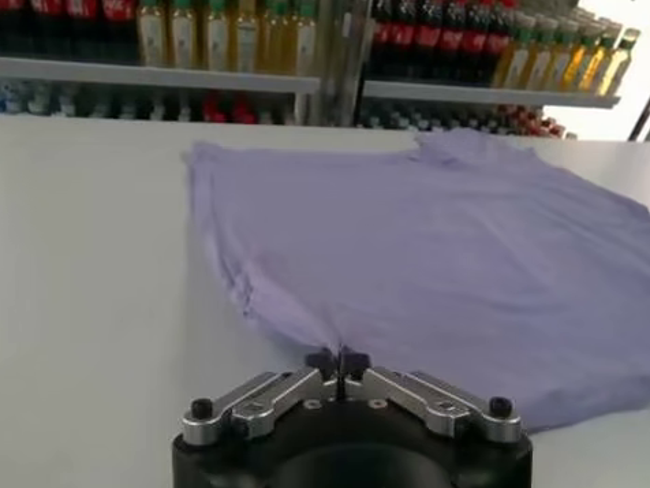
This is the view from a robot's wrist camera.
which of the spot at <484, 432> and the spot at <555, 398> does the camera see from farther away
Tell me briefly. I'd go with the spot at <555, 398>.
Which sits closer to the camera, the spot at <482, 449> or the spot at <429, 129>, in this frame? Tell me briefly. That would be the spot at <482, 449>.
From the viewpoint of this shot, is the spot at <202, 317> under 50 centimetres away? yes
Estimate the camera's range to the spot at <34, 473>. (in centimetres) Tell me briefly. The depth is 22 centimetres.
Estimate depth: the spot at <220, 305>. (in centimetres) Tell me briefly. 34 centimetres from the camera.
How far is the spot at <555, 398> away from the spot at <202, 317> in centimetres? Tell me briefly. Roughly 25 centimetres in a straight line.
